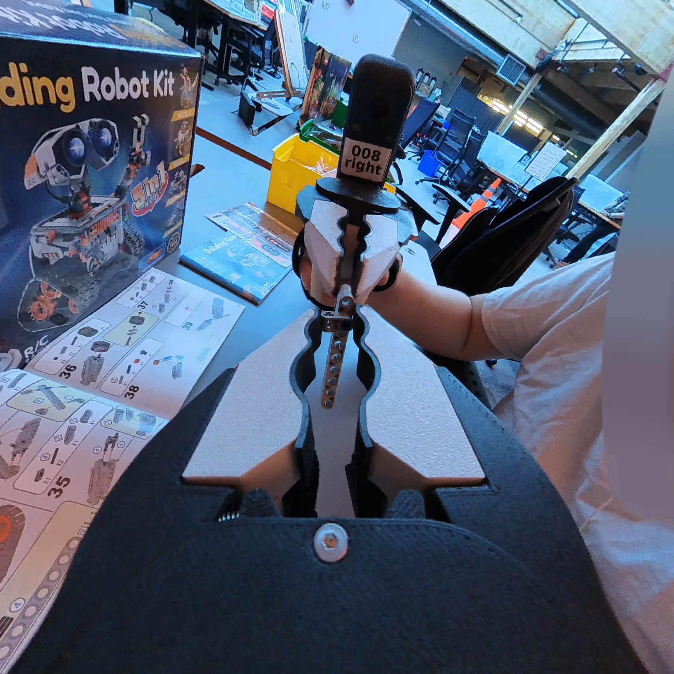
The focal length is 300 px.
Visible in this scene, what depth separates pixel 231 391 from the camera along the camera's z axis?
3.42 inches

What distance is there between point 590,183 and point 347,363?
5863 millimetres

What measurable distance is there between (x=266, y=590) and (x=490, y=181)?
538.6 cm

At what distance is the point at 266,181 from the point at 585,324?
68.8 centimetres

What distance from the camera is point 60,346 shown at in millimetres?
266

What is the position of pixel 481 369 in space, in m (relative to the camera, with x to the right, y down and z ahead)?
(0.937, 0.208, 1.897)

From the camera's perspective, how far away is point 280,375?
92 mm

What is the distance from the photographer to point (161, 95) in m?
0.254

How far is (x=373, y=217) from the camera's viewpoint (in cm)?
21.7

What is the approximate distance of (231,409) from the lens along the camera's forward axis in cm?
8.1

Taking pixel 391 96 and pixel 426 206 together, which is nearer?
pixel 391 96

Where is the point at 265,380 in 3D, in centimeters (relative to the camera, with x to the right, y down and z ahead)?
(-2.2, 1.3, 9.1)

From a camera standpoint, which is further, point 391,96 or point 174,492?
point 391,96

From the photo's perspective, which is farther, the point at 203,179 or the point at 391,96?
the point at 203,179

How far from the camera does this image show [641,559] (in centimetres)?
21.7

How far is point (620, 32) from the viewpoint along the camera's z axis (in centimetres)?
423.1

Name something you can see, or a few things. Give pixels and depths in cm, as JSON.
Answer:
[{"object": "yellow bin", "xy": [296, 176], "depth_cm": 59.1}, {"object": "long grey holed beam", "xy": [332, 366], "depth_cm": 15.1}, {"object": "robot kit box", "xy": [83, 157], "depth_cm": 20.8}, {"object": "blue booklet", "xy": [235, 263], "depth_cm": 45.2}, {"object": "open instruction booklet", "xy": [102, 366], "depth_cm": 27.0}]

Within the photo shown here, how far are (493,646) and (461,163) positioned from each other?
5.312m
